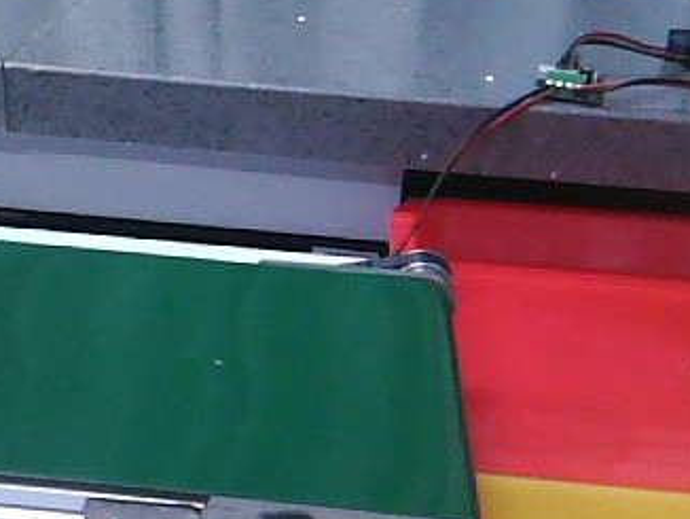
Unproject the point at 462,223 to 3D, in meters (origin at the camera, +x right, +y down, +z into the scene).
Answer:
(0.064, -0.020, 0.586)

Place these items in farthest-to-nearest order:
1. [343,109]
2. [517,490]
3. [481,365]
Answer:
[343,109] → [481,365] → [517,490]

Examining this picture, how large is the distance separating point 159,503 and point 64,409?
0.052 m

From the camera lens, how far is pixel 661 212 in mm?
589

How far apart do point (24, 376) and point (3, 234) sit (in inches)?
10.76

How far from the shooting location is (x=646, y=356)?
0.517 meters

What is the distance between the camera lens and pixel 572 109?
1.812 feet

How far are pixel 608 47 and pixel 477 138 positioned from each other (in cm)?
14.7

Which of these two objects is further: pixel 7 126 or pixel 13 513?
pixel 7 126

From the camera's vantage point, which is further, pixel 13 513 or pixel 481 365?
pixel 481 365

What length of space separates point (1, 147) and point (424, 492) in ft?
1.241

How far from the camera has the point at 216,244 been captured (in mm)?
604

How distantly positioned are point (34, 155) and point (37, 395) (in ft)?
0.948

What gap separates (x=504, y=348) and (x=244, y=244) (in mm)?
174

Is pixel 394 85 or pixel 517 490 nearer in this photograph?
pixel 517 490

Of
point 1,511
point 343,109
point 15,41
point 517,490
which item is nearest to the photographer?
point 1,511

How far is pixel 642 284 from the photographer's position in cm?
58.8

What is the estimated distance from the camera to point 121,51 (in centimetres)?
59.0

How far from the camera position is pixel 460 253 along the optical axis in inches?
23.35

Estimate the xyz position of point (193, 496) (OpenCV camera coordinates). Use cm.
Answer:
(-4.2, 6.6, 28.6)

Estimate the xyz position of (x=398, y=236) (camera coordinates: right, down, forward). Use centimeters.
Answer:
(2.9, -1.2, 56.8)

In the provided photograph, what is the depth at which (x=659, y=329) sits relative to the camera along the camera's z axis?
0.542 metres

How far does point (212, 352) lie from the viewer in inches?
14.06
